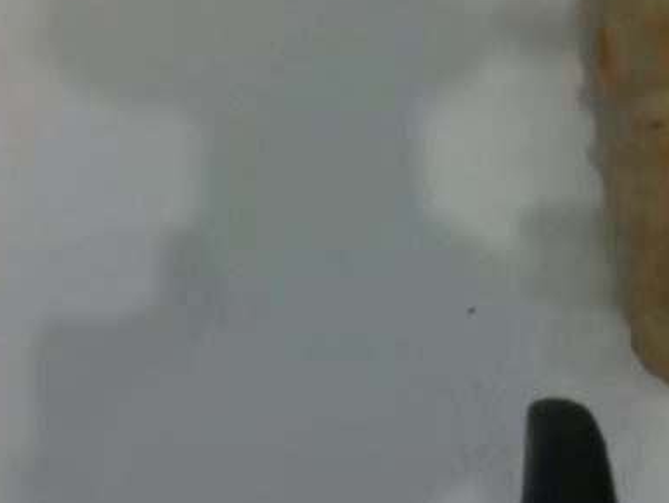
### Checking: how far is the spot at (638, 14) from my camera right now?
21.7 cm

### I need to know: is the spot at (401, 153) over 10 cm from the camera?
yep

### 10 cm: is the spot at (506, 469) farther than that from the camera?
yep

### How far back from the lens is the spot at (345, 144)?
23.9 cm

